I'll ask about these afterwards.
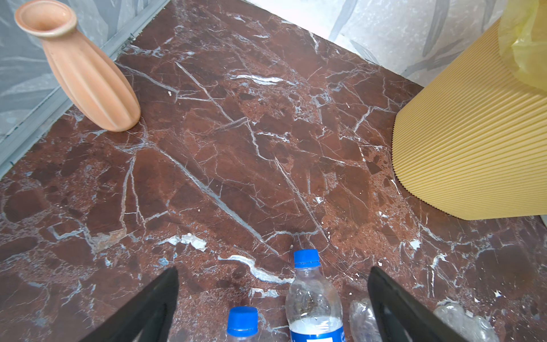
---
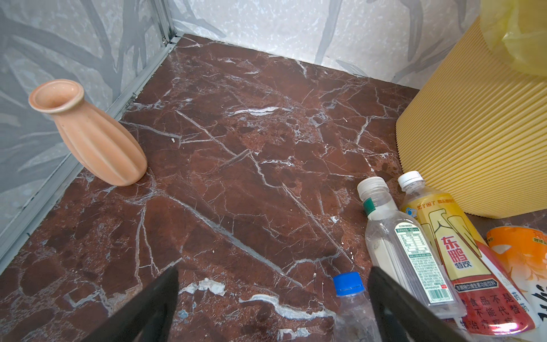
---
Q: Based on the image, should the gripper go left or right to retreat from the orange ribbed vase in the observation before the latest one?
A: left
